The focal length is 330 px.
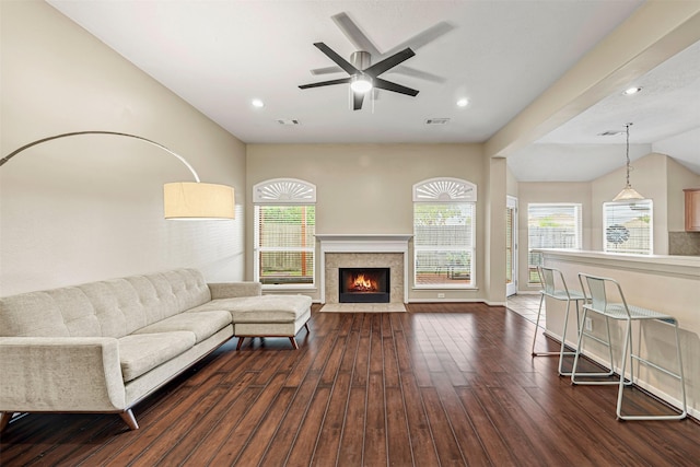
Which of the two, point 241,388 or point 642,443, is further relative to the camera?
point 241,388

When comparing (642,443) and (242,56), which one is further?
(242,56)

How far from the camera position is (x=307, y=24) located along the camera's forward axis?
2.76 meters

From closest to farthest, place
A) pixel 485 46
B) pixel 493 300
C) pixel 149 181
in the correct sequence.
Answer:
pixel 485 46
pixel 149 181
pixel 493 300

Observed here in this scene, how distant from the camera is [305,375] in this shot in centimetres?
311

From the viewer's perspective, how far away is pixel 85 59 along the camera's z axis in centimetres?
288

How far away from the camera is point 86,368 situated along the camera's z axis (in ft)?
6.62

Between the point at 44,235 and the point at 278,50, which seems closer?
the point at 44,235

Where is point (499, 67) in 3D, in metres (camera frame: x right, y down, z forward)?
(1.55, -1.72, 3.45)

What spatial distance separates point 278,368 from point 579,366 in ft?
9.73

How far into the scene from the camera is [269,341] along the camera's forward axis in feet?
13.6

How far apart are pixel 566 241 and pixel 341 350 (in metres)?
6.33

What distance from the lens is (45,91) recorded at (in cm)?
253

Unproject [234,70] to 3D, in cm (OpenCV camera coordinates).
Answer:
(-122, -172, 351)

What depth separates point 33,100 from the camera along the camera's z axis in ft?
8.00

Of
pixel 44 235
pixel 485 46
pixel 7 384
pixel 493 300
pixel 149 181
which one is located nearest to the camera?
pixel 7 384

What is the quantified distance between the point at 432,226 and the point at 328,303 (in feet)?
8.08

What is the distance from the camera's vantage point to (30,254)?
7.95 feet

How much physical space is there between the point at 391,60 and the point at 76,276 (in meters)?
3.22

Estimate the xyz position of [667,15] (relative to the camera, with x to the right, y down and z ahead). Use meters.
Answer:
(2.21, -1.51, 2.31)

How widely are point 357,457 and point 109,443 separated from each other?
156cm

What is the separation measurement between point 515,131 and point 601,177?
3918mm

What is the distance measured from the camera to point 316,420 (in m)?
2.35
